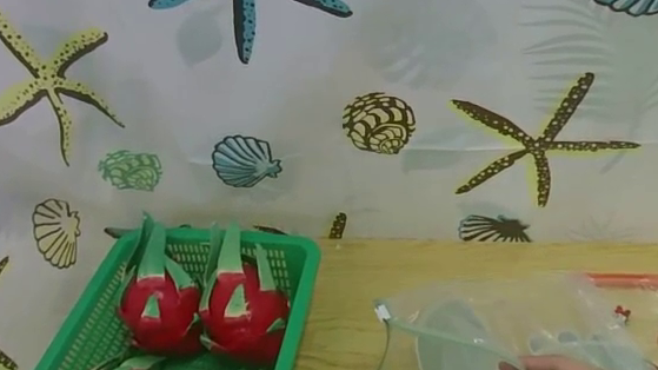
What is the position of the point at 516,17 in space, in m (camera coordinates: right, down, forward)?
(0.172, -0.171, 0.537)

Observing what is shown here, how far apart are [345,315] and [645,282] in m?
0.36

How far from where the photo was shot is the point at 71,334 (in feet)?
2.10

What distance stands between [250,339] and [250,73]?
1.028 ft

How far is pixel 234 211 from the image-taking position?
0.81 m

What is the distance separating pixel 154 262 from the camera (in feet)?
2.25

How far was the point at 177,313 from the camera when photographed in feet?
2.21

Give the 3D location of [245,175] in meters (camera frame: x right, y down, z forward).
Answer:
(-0.104, -0.014, 0.729)

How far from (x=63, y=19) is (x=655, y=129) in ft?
2.07

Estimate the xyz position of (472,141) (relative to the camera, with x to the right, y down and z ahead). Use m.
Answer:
(0.161, -0.055, 0.665)

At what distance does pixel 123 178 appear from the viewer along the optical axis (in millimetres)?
791

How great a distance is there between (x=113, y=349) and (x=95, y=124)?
0.29 metres

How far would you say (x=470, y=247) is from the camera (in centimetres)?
79.9

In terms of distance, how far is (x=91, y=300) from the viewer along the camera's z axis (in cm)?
67.2

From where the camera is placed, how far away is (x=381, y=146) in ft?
2.26

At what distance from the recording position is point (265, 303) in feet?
2.14
